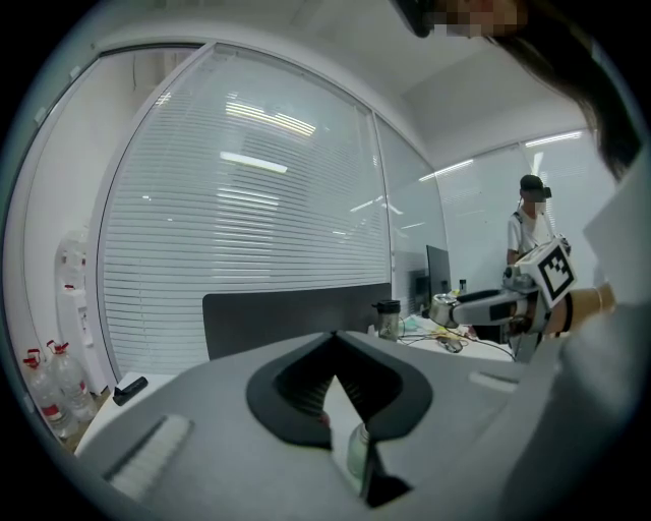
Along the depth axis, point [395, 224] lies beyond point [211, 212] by 19.5 inches.
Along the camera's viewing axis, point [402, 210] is 37.2 inches out.
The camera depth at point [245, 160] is 17.0 inches.
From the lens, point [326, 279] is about 22.5 inches away.
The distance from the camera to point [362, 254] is 27.2 inches.
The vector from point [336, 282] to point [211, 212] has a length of 19.4 inches.
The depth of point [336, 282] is 23.4 inches.
